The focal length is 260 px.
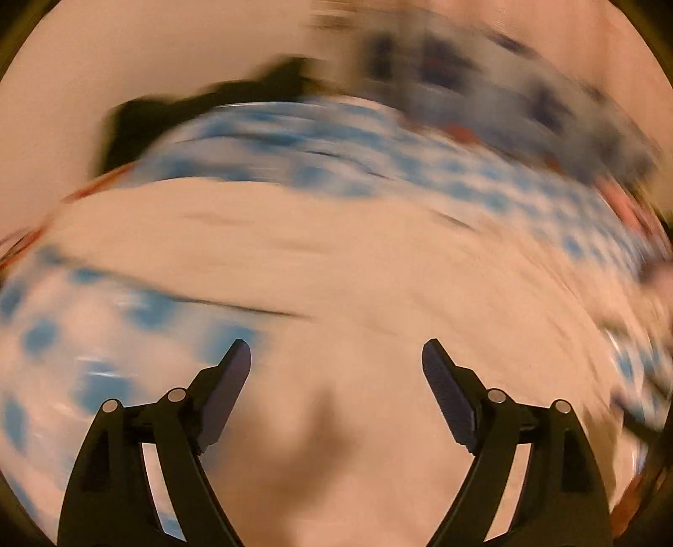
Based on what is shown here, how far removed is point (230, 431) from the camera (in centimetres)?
19.1

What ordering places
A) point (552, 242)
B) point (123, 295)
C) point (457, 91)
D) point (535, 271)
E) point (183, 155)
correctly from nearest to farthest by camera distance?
point (123, 295) → point (183, 155) → point (535, 271) → point (552, 242) → point (457, 91)

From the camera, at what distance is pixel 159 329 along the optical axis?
0.733ft

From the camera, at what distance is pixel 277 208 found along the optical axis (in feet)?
1.11

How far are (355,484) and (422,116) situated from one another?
0.94 m

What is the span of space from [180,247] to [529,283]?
21.15 inches

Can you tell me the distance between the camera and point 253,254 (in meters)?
0.30

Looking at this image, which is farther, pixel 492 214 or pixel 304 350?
pixel 492 214

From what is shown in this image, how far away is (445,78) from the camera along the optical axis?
2.031 feet

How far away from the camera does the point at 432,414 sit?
0.21 meters

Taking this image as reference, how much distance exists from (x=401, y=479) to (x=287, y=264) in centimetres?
26.1

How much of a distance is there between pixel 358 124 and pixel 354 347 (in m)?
0.48

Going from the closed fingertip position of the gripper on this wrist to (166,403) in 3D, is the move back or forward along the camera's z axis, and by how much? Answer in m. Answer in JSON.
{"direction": "back", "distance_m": 0.071}

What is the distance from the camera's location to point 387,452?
0.18m

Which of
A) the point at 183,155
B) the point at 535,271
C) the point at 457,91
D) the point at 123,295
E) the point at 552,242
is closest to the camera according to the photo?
the point at 123,295

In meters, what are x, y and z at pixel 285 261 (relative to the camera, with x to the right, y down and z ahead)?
(-0.058, -0.016, 0.308)

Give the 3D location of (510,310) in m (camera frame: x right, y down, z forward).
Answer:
(0.260, 0.053, 0.317)

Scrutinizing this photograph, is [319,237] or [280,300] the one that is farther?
[319,237]

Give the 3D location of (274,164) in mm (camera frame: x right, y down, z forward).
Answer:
(-97, -179, 386)

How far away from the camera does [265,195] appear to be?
0.34m

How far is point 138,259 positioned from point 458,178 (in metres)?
0.65

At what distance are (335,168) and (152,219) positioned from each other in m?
0.33

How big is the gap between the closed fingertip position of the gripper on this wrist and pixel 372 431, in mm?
131

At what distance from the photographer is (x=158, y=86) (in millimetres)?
388

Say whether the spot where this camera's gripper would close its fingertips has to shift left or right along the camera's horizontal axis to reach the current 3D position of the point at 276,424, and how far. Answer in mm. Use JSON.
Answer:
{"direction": "left", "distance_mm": 52}

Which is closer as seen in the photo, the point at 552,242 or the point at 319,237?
the point at 319,237

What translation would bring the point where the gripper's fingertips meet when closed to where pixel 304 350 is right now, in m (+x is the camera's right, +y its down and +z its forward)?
(-0.031, 0.044, 0.131)
